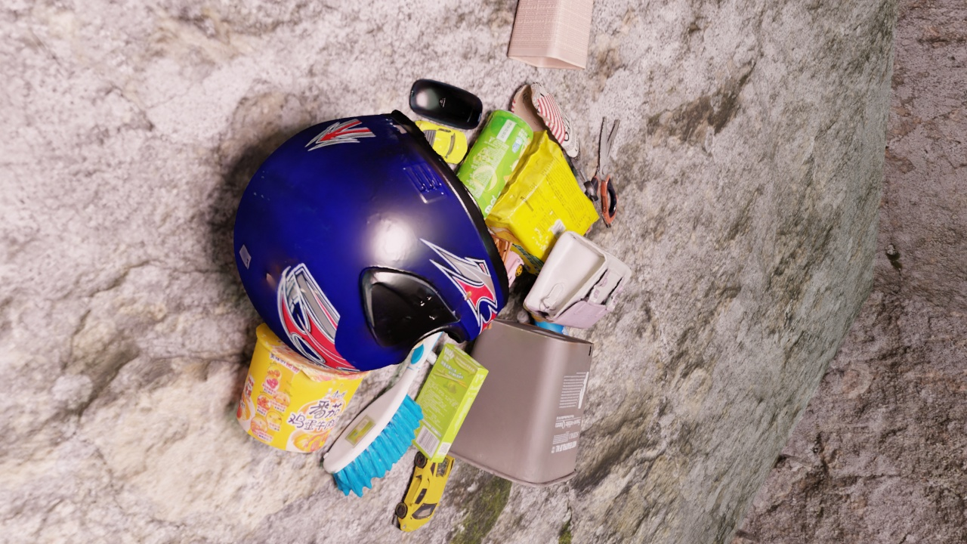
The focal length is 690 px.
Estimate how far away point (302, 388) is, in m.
0.75
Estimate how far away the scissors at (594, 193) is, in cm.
118.1
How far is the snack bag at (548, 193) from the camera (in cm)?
109.5
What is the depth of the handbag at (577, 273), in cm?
113.2
